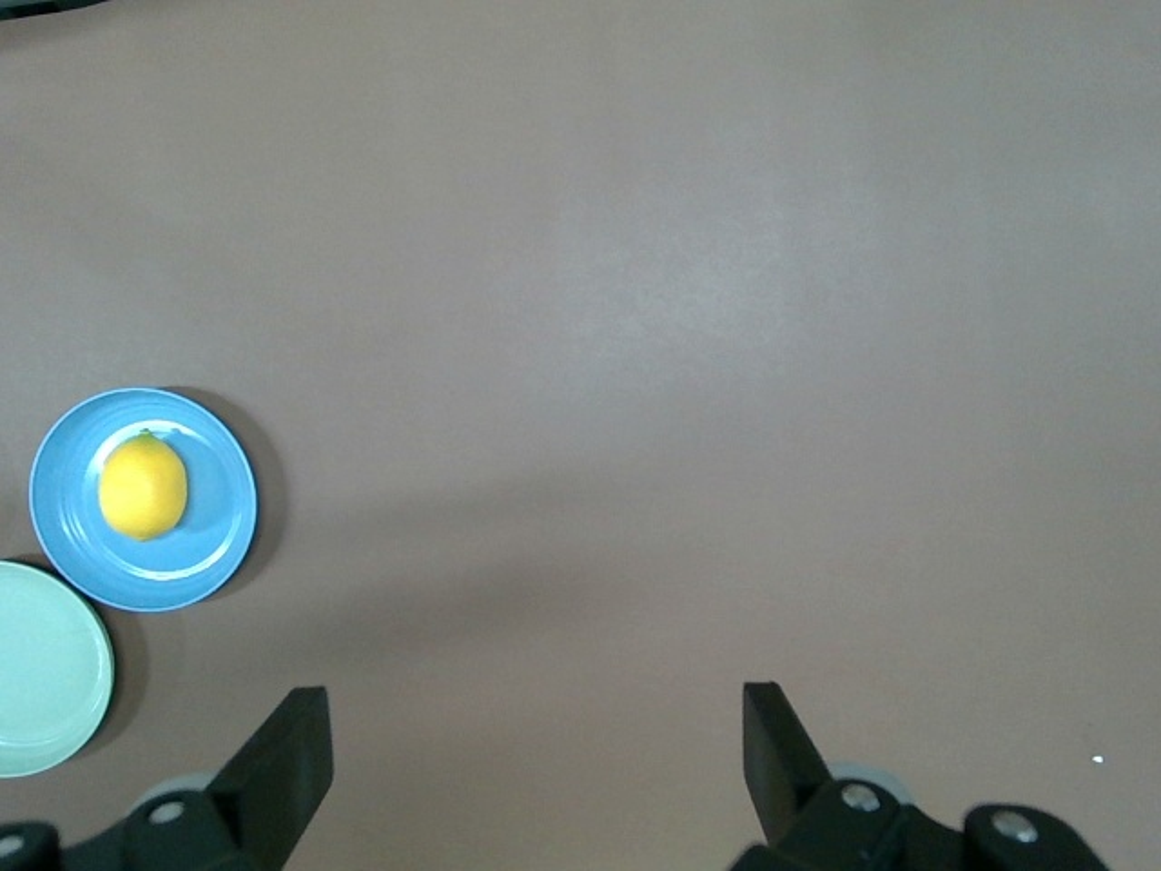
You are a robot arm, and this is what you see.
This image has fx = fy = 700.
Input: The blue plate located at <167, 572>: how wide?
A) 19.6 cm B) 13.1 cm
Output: A
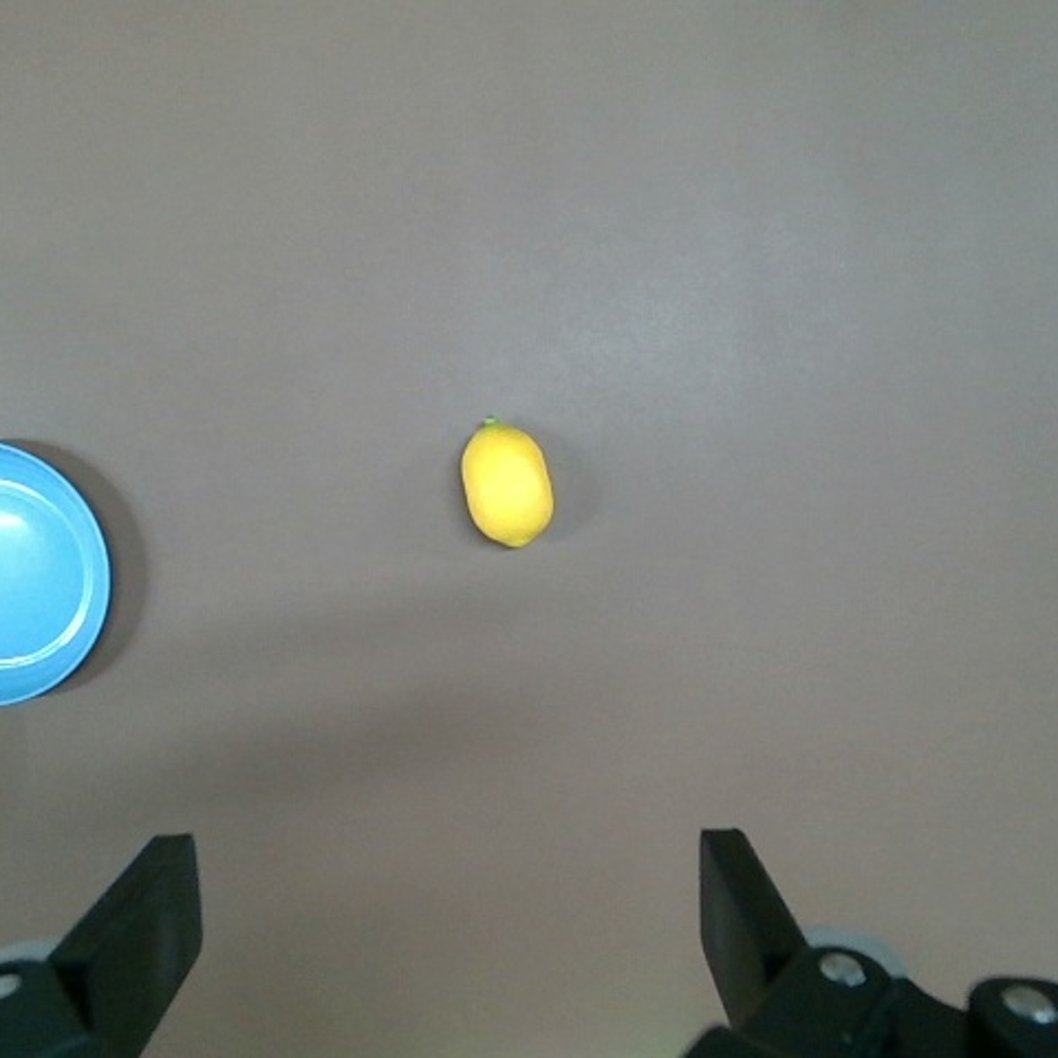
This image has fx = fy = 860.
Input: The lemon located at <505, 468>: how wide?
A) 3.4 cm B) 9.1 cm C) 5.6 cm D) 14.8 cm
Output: C
